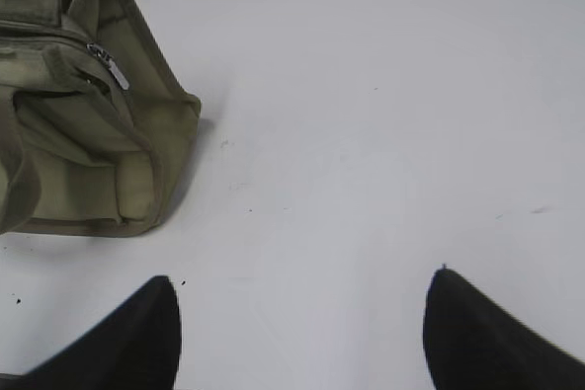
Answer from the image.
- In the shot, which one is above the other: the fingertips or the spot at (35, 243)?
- the spot at (35, 243)
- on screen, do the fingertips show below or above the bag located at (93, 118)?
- below
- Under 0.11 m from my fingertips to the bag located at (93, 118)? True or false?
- false
